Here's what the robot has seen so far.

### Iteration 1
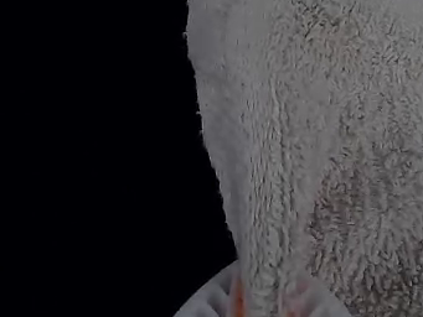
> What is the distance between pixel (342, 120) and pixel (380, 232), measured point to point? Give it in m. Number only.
0.026
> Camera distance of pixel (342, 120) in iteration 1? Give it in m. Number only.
0.147

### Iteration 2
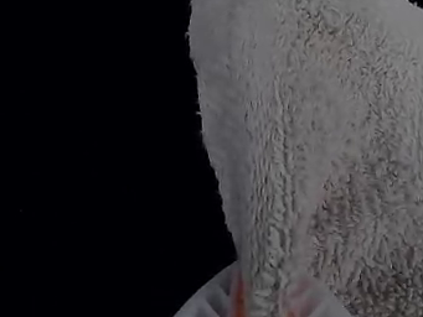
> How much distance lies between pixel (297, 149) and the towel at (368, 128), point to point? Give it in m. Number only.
0.020
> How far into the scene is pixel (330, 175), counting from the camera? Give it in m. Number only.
0.142
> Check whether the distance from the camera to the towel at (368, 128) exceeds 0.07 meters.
Yes.
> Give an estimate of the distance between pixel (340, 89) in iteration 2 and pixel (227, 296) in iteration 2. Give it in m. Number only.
0.055
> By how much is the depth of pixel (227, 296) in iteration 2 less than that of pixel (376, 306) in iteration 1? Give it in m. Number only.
0.023
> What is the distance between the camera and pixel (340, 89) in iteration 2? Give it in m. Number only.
0.146
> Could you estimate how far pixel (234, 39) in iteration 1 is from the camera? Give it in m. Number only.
0.144
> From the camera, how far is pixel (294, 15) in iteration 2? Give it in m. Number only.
0.145
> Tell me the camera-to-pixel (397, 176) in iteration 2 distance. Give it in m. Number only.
0.148
